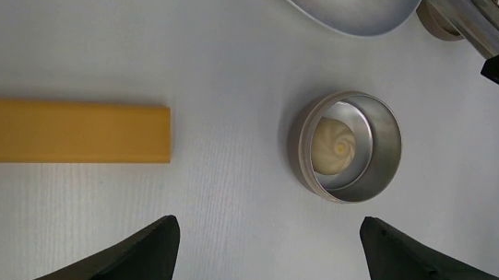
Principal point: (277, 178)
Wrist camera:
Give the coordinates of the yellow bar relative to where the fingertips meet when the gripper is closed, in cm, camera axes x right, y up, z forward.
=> (-19.8, 5.6, 13.1)
